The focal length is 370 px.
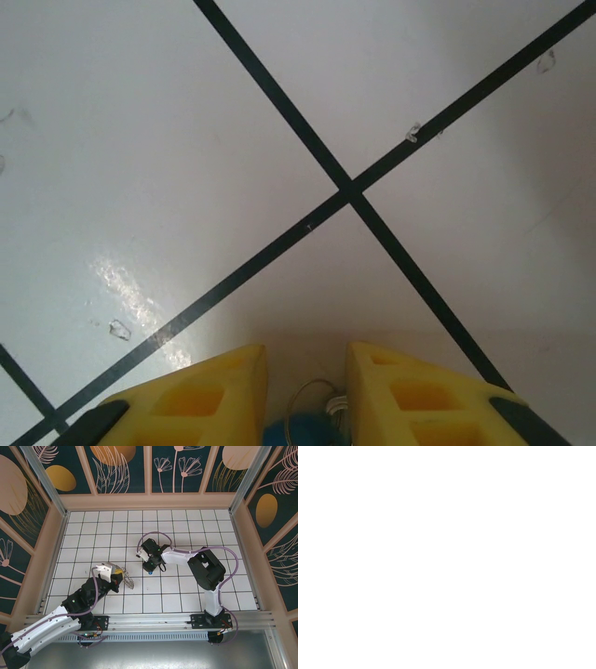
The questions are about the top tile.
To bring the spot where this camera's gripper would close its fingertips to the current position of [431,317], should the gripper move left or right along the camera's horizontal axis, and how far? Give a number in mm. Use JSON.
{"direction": "right", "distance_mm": 32}

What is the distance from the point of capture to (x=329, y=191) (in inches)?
3.63

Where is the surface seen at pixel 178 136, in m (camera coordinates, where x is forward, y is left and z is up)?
(0.092, 0.030, 0.023)

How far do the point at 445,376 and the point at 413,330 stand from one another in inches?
0.94

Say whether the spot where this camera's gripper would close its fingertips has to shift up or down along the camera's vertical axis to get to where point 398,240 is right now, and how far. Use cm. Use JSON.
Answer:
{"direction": "up", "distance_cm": 3.1}

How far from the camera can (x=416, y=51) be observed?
0.291 ft

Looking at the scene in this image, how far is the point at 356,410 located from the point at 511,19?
98 mm

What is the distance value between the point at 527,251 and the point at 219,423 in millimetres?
82

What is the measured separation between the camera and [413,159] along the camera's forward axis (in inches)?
3.58

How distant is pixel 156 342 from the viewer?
97 millimetres

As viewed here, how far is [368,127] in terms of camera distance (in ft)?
0.297

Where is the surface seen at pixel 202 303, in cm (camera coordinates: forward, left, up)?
(9.5, 2.5, -2.0)

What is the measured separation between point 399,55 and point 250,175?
4.7cm

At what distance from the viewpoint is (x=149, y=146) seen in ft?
0.304

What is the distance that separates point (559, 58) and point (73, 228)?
0.128 m

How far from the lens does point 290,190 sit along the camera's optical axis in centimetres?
9.2

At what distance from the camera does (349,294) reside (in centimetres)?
9.4

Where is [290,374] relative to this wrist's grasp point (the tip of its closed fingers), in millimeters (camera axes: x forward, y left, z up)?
(3, 4, -4)

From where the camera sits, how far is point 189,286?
0.312ft

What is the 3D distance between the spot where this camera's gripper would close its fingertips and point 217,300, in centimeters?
2.8

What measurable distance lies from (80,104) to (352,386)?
9.6 centimetres

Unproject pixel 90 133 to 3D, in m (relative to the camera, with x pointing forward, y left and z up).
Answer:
(0.093, 0.053, 0.024)
